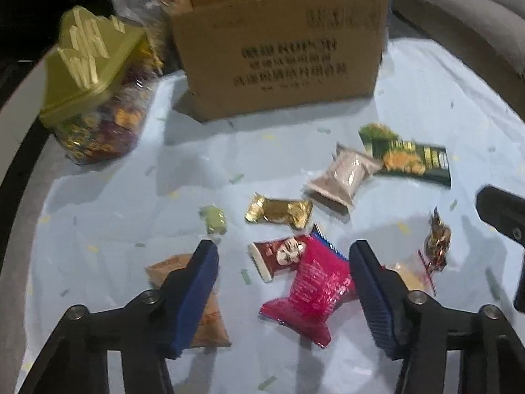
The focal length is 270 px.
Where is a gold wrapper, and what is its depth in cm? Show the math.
Pixel: (294, 213)
Endpoints: (248, 206), (309, 215)
Size in pixels = √((309 − 248)² + (215 − 206)²) = 62 px
Real size ≈ 5.7 cm
Depth = focal length × real size / size in pixels = 270 × 5.7 / 62 = 24.8 cm
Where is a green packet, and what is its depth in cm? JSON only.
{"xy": [402, 157], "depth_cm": 26.3}
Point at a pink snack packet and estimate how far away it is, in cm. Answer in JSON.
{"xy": [321, 283], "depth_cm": 17.4}
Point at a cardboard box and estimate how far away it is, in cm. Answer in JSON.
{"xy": [285, 38], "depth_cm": 25.6}
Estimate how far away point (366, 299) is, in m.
0.095
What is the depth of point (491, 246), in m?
0.199
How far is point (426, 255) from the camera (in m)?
0.206
